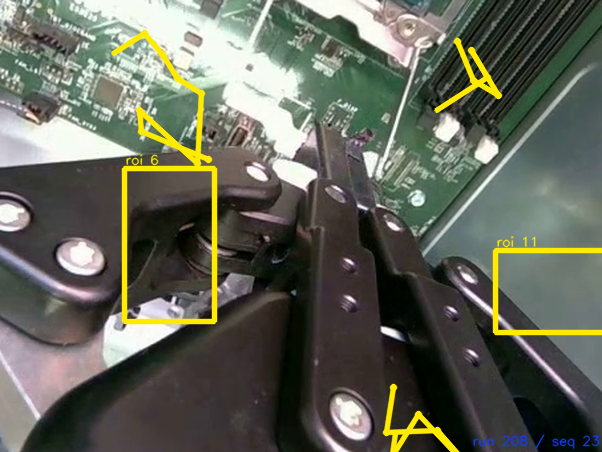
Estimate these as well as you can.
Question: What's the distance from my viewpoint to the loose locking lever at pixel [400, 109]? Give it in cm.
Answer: around 22.5 cm

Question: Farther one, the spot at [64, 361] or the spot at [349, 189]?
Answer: the spot at [349, 189]

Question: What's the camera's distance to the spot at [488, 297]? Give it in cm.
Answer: around 11.5 cm

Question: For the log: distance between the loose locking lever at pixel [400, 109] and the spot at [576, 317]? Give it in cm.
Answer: around 10.6 cm

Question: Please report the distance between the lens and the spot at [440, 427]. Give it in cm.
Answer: around 7.9 cm

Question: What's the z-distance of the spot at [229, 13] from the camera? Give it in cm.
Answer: around 20.3 cm

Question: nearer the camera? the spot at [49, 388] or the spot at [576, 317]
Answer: the spot at [49, 388]

